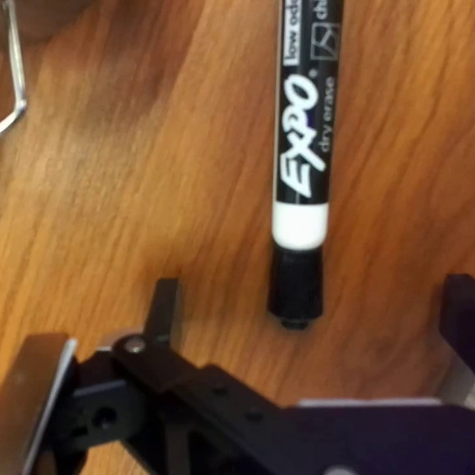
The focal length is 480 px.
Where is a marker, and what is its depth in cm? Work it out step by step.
Position in the image: (305, 132)
Edge pixels: (275, 162), (330, 165)
Apparent span = √((330 − 275)² + (165 − 162)²) = 55 px
Actual span ≈ 1.6 cm
Distance = focal length × actual span / apparent span = 480 × 1.6 / 55 = 14.0 cm
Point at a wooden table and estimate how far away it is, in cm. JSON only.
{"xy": [123, 192], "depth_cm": 15.5}
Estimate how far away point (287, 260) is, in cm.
15.0
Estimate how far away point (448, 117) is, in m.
0.150
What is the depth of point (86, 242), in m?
0.159
